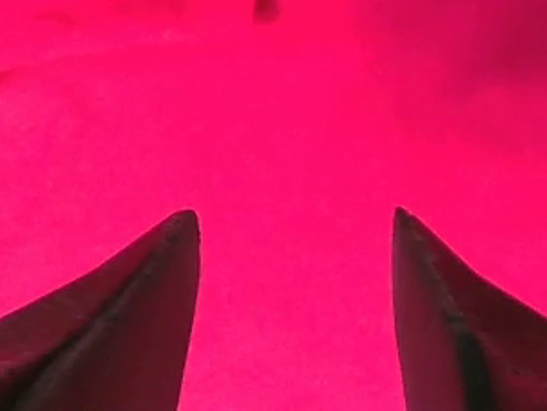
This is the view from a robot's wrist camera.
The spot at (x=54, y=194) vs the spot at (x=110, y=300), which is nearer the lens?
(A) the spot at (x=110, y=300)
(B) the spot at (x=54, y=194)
A
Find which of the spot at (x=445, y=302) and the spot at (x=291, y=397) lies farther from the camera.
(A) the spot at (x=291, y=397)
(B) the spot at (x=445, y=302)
A
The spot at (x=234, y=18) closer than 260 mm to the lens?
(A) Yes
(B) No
A
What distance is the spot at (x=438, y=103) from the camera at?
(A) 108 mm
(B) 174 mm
B
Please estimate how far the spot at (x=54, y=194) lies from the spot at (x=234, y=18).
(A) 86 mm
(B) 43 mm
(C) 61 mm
A
